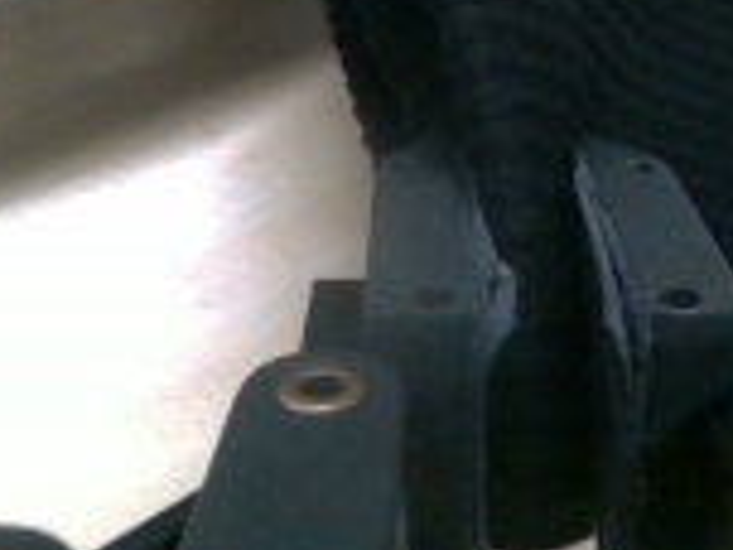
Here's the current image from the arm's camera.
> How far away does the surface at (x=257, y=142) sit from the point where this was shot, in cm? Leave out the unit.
15.0
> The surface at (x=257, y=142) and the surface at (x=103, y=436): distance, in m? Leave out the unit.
0.045
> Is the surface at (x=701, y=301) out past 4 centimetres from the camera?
Yes
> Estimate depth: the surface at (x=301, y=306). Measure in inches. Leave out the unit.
5.8
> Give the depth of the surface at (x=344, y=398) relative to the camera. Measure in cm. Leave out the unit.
7.2
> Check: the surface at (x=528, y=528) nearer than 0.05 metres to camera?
No
